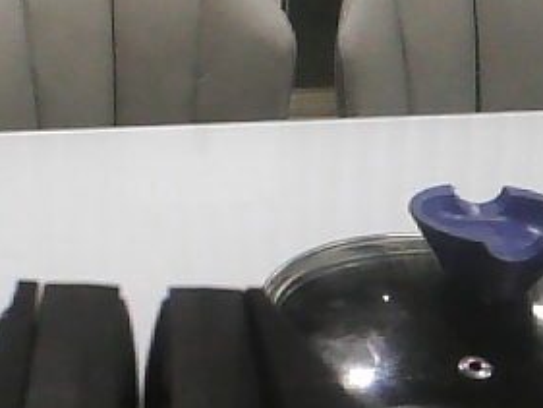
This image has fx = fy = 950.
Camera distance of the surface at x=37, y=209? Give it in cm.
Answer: 71.5 centimetres
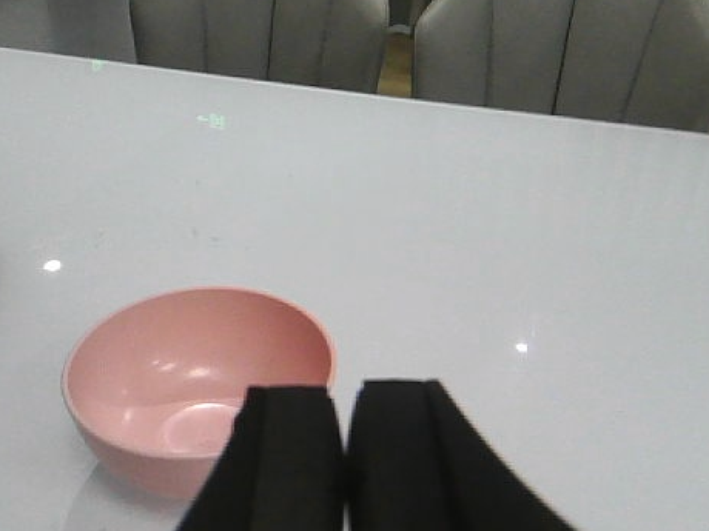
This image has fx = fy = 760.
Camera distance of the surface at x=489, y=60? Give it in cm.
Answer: 126.8 centimetres
